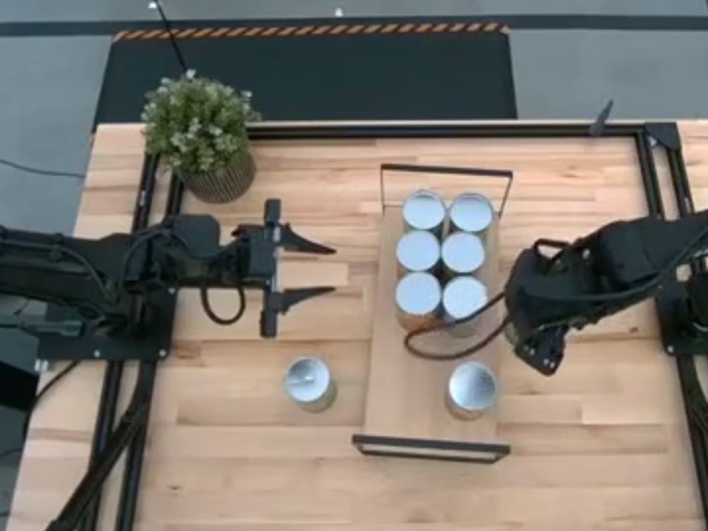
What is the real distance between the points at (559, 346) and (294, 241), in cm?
36.4
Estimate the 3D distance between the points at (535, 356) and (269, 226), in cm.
38.3
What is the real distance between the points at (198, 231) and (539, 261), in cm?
40.9
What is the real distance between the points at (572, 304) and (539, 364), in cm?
12.0
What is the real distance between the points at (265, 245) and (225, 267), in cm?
7.3
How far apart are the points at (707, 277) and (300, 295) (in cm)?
57.4
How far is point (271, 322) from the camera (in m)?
0.795
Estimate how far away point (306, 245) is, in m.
0.846
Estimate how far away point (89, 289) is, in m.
0.884
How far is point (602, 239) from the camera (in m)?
0.632
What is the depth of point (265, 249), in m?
0.767
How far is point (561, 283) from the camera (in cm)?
65.5
